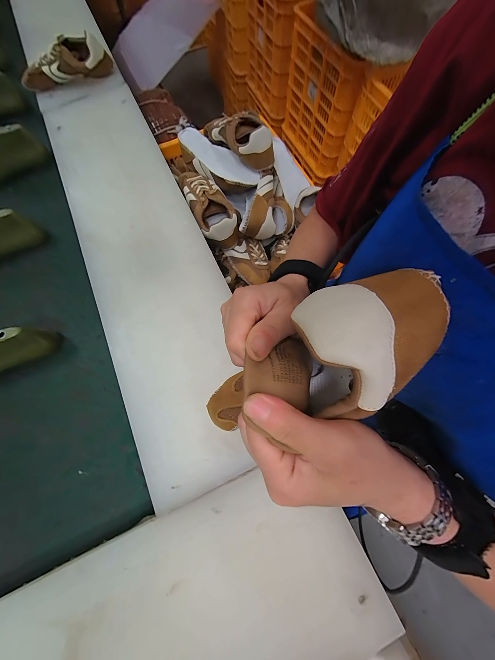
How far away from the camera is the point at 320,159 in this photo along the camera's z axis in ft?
3.515

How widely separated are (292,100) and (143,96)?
0.631 meters

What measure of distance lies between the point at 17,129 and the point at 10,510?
811 mm

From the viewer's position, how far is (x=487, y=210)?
5.19 inches

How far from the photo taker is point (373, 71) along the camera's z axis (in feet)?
2.346

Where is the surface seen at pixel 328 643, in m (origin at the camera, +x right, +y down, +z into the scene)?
(0.101, 0.390, 0.292)

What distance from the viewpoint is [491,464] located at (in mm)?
145

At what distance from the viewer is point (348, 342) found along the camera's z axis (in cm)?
12.0

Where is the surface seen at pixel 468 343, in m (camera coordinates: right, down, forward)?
(0.129, 0.008, 0.137)

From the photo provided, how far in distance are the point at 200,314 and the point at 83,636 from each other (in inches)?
18.08

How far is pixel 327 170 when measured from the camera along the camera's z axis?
1076mm

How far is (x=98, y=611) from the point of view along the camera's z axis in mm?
313

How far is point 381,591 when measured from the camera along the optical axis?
1.004 ft

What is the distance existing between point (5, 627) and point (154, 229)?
625 millimetres

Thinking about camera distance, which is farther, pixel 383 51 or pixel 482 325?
pixel 383 51

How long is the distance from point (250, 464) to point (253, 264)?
427 millimetres

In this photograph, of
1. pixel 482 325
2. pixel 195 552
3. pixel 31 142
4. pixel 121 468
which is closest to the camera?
pixel 482 325

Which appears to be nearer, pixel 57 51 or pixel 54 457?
pixel 54 457

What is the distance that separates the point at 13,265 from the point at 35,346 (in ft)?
0.829

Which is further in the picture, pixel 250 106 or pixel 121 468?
pixel 250 106

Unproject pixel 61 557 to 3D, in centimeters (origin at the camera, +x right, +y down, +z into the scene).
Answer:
(-28.8, 35.3, 36.5)

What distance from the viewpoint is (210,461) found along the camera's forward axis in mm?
360

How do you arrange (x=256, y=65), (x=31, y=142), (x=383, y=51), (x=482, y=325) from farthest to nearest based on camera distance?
(x=256, y=65), (x=383, y=51), (x=31, y=142), (x=482, y=325)
